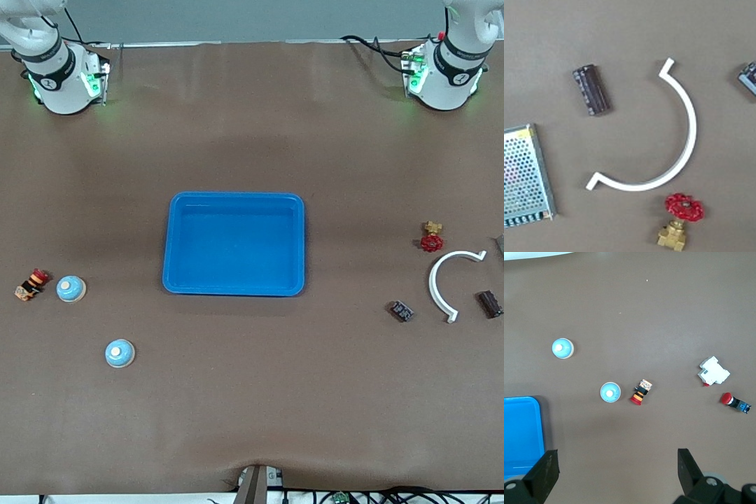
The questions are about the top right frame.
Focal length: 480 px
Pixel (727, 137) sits 25 inches from the camera.
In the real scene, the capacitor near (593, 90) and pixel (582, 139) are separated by 3 inches, point to point.
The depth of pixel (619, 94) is 25 inches.
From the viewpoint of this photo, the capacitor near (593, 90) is 24 inches away.
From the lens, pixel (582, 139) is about 25 inches away.
